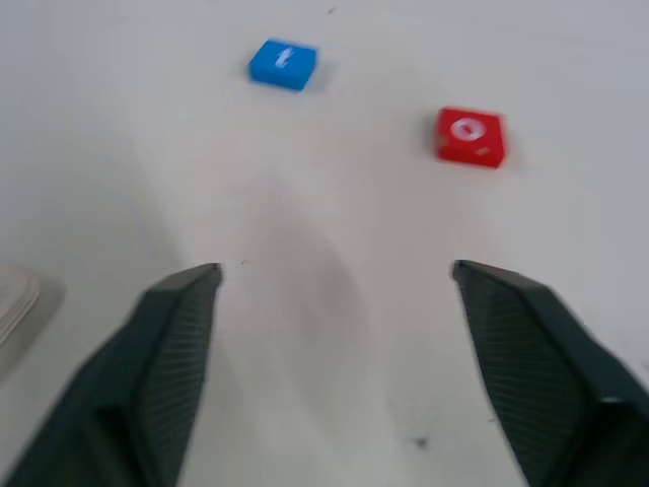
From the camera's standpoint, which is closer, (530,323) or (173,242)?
(530,323)

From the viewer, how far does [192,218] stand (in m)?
0.172

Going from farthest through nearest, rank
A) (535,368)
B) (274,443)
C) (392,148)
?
1. (392,148)
2. (274,443)
3. (535,368)

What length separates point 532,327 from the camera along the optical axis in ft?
0.224

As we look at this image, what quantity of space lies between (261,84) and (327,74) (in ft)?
0.129

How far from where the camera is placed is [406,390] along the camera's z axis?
0.427ft

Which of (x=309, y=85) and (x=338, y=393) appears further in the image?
(x=309, y=85)

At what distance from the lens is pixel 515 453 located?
0.075m

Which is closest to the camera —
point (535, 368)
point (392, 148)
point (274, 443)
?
point (535, 368)

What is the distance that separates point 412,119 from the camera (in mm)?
213

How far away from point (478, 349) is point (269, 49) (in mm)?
211

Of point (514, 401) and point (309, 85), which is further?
point (309, 85)

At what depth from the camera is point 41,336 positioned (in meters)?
0.140

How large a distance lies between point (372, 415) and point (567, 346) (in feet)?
0.257

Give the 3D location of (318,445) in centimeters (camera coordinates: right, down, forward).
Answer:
(0.0, 6.2, 12.3)

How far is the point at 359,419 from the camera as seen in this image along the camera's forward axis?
0.127 m

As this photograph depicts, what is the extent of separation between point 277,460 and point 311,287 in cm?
6.0

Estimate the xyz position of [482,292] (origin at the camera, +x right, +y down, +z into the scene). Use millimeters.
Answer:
(36, 11, 88)

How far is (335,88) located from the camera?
229 mm

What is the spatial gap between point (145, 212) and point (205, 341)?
10.7 cm

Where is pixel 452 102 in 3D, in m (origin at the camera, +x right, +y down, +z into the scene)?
(0.074, -0.078, 0.221)

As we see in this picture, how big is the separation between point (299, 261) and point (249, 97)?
0.374 feet

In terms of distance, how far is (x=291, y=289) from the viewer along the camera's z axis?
152mm
